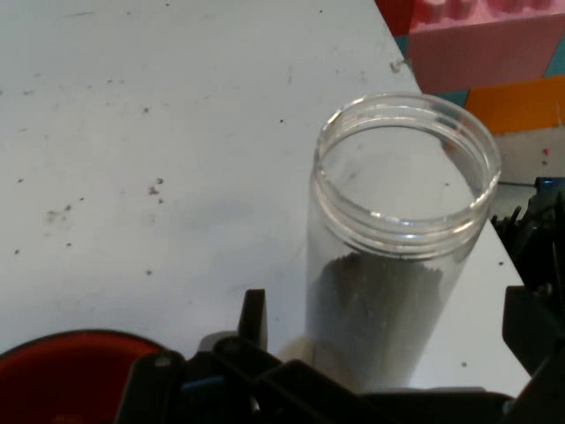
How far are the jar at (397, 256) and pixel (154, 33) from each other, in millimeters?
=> They're about 438 mm apart.
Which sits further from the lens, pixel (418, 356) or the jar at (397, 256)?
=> Probably pixel (418, 356).
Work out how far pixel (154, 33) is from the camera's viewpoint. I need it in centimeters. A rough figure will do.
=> 54 cm or so.
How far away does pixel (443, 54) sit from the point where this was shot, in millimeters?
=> Maybe 960 mm.
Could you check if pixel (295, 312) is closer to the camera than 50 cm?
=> yes
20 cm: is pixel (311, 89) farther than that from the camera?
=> yes
